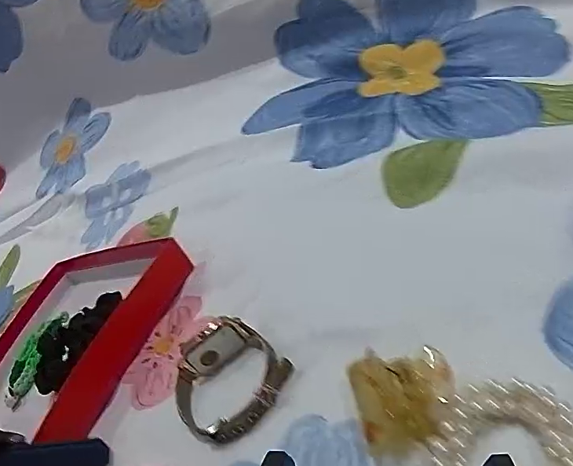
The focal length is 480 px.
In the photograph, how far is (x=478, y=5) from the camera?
394mm

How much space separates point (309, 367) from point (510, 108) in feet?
0.758

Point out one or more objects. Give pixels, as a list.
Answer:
- pearl bracelet (515, 429)

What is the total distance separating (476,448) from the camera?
5.85 inches

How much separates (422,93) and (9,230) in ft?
1.831

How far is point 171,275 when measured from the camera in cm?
32.1

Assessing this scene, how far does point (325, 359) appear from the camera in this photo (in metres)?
0.217

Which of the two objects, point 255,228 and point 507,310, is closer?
point 507,310

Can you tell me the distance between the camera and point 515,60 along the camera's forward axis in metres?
0.348

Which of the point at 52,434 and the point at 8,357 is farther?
the point at 8,357

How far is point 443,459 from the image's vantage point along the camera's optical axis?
0.496 feet

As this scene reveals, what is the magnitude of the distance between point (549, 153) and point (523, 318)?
12.7cm

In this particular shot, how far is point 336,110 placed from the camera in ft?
1.308

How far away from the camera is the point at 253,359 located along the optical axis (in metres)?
0.239

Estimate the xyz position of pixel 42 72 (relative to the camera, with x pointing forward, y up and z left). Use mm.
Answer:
(566, 227, 330)

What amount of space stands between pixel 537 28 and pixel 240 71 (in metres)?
0.293

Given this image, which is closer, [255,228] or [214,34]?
[255,228]

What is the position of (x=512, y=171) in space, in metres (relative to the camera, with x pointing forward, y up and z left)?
(0.257, 0.040, -0.127)
